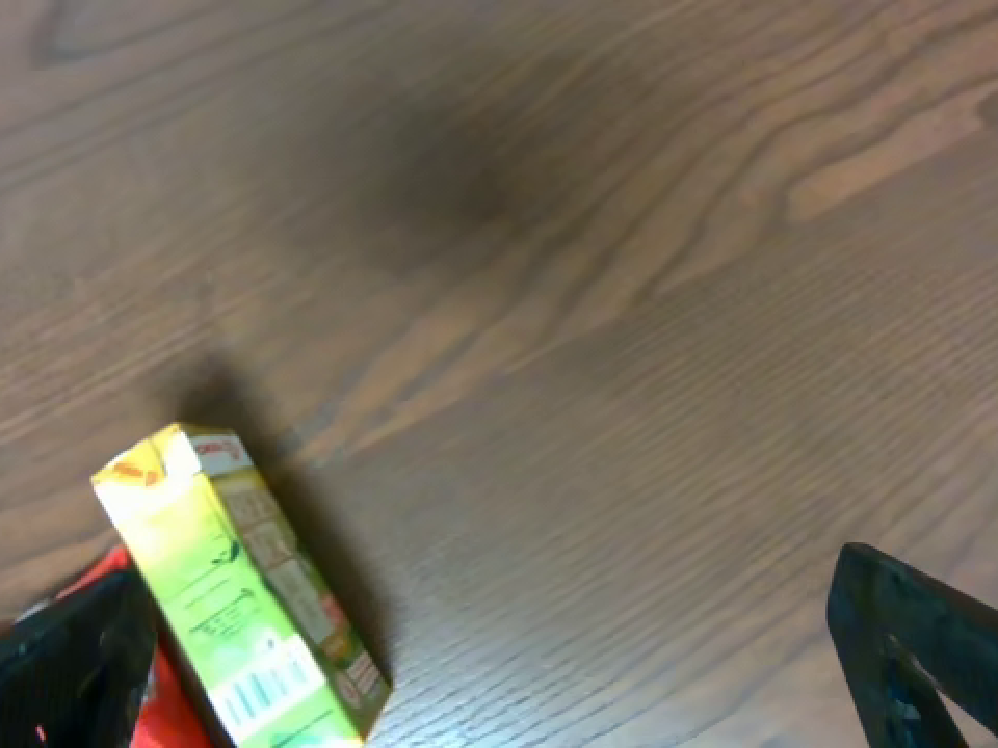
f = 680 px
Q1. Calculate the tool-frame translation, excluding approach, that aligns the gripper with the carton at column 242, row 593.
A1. left: 8.1 centimetres / down: 9.6 centimetres

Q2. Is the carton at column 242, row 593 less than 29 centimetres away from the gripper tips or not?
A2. yep

